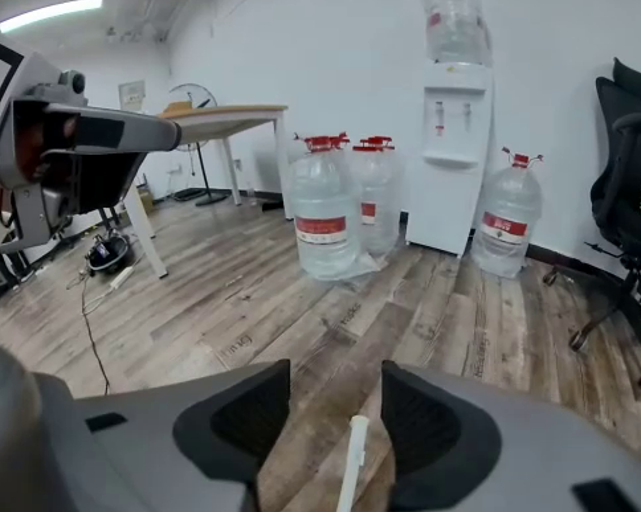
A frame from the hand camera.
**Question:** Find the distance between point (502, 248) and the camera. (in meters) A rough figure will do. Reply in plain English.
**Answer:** The depth is 0.66 m.

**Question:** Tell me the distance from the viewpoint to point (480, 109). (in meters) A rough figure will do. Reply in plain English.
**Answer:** Point (480, 109) sits about 0.53 m away.

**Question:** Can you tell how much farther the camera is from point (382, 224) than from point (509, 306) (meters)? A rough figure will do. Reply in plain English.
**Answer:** Something like 0.33 m.

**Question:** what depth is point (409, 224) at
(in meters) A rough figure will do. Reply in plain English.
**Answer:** 0.93 m, roughly.

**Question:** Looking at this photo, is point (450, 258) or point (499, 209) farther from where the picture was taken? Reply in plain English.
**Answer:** Point (450, 258) is more distant.

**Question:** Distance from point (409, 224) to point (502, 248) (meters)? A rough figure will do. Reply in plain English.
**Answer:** roughly 0.44 m

